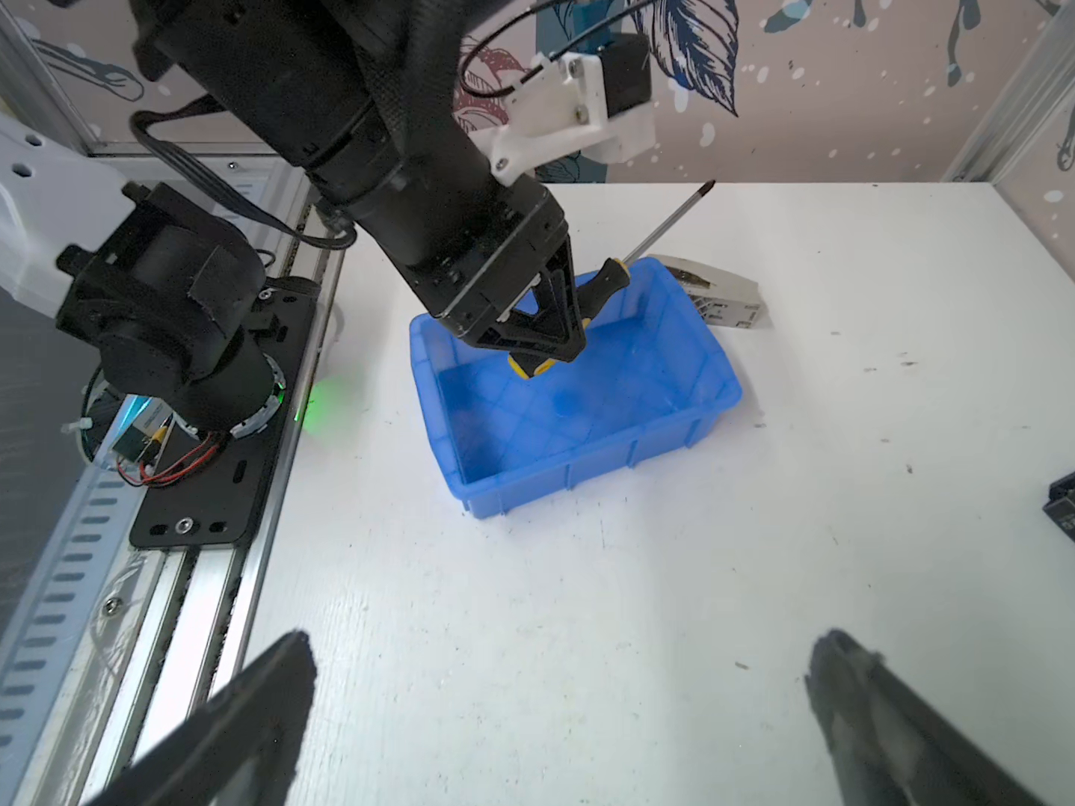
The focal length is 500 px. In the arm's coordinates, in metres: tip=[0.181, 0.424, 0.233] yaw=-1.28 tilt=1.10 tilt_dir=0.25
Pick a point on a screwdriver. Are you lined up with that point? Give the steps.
Screwdriver: at (594, 292)
Spot straight below the gripper: (525, 726)
Gap right in the picture ≈ 0.028 m
Gap up in the picture ≈ 0.186 m
Picture right, in the arm's axes = (cos(yaw), sin(yaw)) = (cos(-1.28), sin(-1.28)) = (0.287, -0.958)
Picture up, in the arm's axes = (-sin(yaw), cos(yaw)) = (0.958, 0.287)
Move = gap right · picture right + gap up · picture up = 0.028 · (0.287, -0.958) + 0.186 · (0.958, 0.287) = (0.186, 0.027) m
Target = tip + move = (0.181, 0.424) + (0.186, 0.027) = (0.367, 0.451) m
Distance to move = √(0.186² + 0.027²) = 0.188 m
Lined up (within 0.02 m)? 0.188 ≥ 0.02, so no
